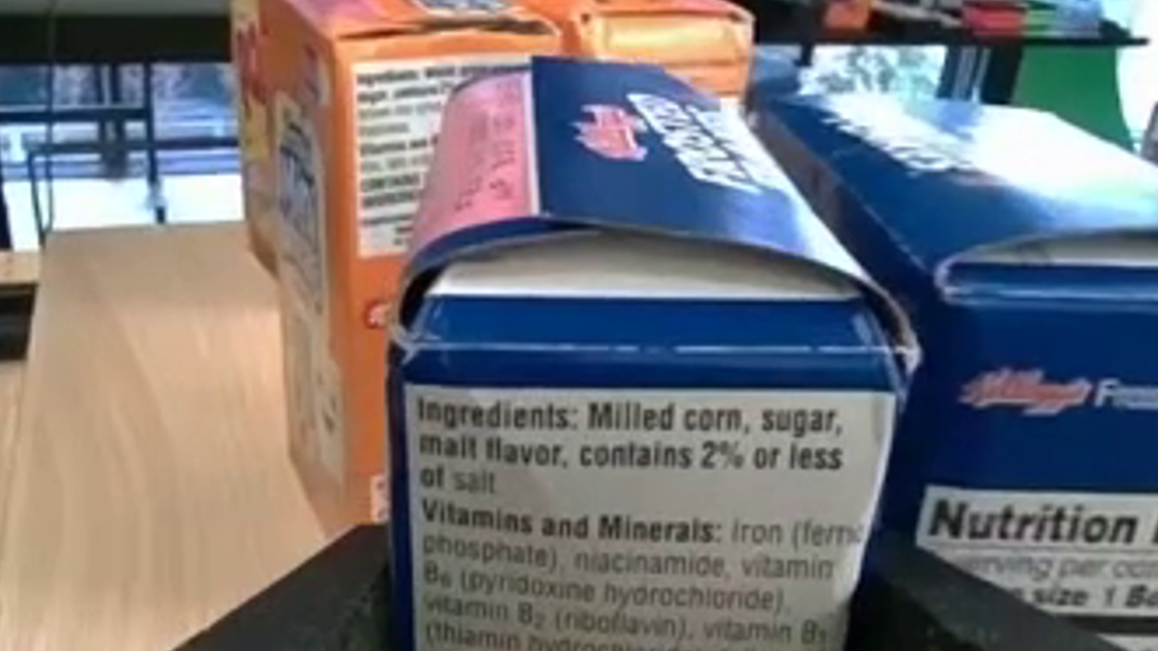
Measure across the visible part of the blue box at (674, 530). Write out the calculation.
Actual size ≈ 3.6 cm
Edge pixels: (393, 530), (869, 530)
Apparent size = 869 − 393 = 476 px
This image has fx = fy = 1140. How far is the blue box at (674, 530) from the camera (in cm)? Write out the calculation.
Depth = focal length × actual size ÷ apparent size = 1140 × 3.6 ÷ 476 = 8.6 cm
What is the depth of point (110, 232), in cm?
44.5
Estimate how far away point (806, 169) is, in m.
0.128
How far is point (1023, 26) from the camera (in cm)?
287.6
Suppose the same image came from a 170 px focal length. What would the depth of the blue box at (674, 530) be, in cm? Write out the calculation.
Depth = focal length × actual size ÷ apparent size = 170 × 3.6 ÷ 476 = 1.3 cm
